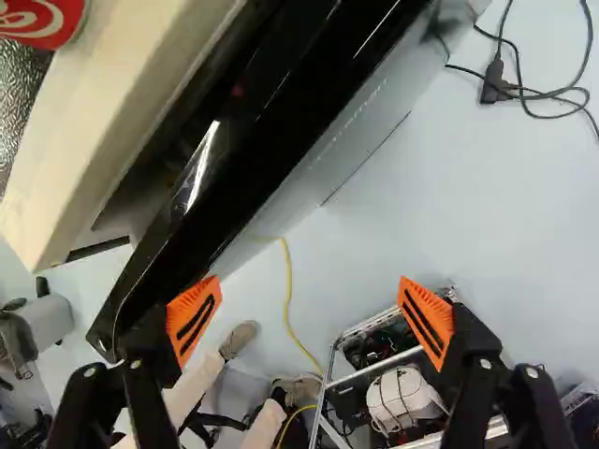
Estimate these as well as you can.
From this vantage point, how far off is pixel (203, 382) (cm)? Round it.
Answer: around 95 centimetres
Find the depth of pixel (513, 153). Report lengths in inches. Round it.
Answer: around 29 inches
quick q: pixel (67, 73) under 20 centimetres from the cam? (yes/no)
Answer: yes
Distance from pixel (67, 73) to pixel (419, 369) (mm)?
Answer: around 800 millimetres
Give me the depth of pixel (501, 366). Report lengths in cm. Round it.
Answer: around 11 centimetres
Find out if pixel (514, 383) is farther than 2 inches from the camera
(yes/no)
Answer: yes
